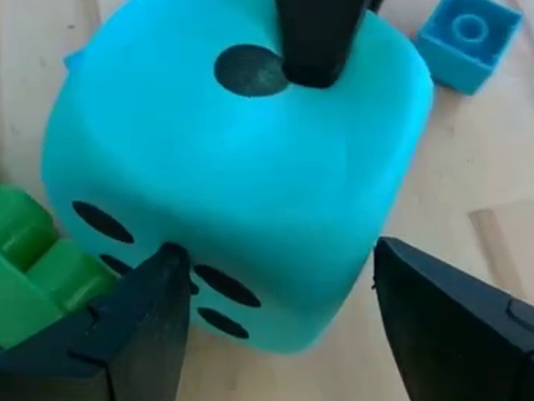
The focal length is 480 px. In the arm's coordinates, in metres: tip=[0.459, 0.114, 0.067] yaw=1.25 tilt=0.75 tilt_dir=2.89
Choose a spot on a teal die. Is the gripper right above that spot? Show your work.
Teal die: at (213, 158)
Spot straight below the gripper: (294, 268)
Error right in the picture: about -0.016 m
Error up in the picture: about 0.017 m
Picture right, in the arm's axes = (cos(yaw), sin(yaw)) = (cos(1.25), sin(1.25)) = (0.315, 0.949)
Picture up, in the arm's axes = (-sin(yaw), cos(yaw)) = (-0.949, 0.315)
Move = error right * picture right + error up * picture up = -0.016 * (0.315, 0.949) + 0.017 * (-0.949, 0.315) = (-0.021, -0.010) m
New position = tip + move = (0.459, 0.114) + (-0.021, -0.010) = (0.438, 0.104) m
Length of the move = sqrt((-0.021)^2 + (-0.010)^2) = 0.023 m
Lined up (within 0.02 m)? 0.023 >= 0.02, so no
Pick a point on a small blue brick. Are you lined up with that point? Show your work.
Small blue brick: at (472, 25)
Spot straight below the gripper: (294, 268)
Error right in the picture: about 0.077 m
Error up in the picture: about 0.109 m
Picture right, in the arm's axes = (cos(yaw), sin(yaw)) = (cos(1.25), sin(1.25)) = (0.315, 0.949)
Picture up, in the arm's axes = (-sin(yaw), cos(yaw)) = (-0.949, 0.315)
Move = error right * picture right + error up * picture up = 0.077 * (0.315, 0.949) + 0.109 * (-0.949, 0.315) = (-0.079, 0.107) m
New position = tip + move = (0.459, 0.114) + (-0.079, 0.107) = (0.380, 0.221) m
Length of the move = sqrt((-0.079)^2 + 0.107^2) = 0.133 m
Lined up (within 0.02 m)? 0.133 >= 0.02, so no
